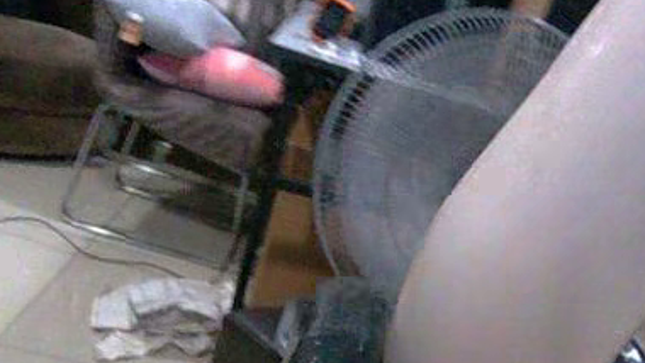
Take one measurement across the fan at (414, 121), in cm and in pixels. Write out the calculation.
Physical span ≈ 35.9 cm
Endpoints: (326, 255), (490, 9)
Span in pixels = √((490 - 326)² + (255 - 9)²) = 296 px
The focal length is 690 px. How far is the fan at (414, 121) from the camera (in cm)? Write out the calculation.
Depth = focal length · physical span / span in pixels = 690 · 35.9 / 296 = 83.7 cm
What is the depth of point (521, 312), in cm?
6.2
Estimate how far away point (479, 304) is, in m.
0.064
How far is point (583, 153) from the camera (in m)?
0.061
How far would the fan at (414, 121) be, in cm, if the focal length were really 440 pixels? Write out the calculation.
Depth = focal length · physical span / span in pixels = 440 · 35.9 / 296 = 53.4 cm
